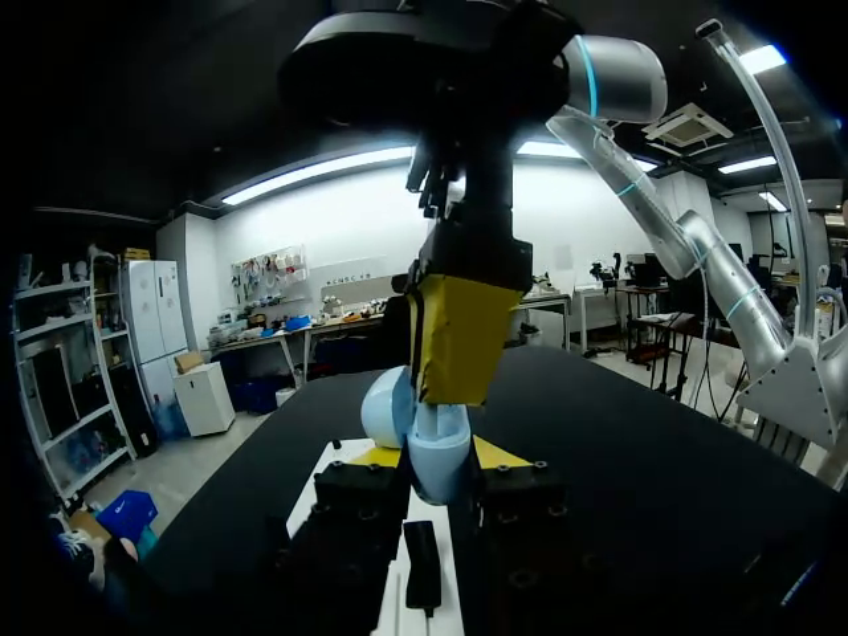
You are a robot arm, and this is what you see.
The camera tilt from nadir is 84 degrees.
